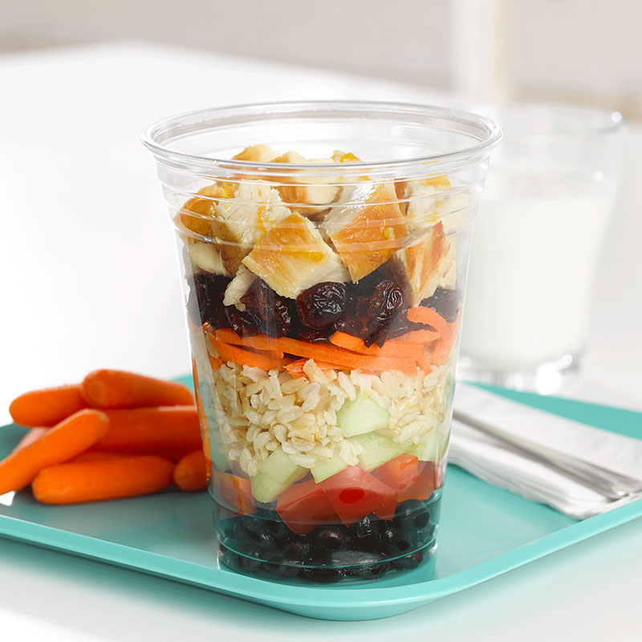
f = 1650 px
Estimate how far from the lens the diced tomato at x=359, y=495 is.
42.7 cm

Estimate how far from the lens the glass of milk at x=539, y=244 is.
61.9 cm

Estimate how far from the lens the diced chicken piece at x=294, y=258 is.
40.8 cm

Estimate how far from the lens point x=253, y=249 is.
41.0 cm

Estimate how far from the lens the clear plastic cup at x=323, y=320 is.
40.6 cm

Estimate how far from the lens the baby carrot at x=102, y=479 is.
49.2 cm

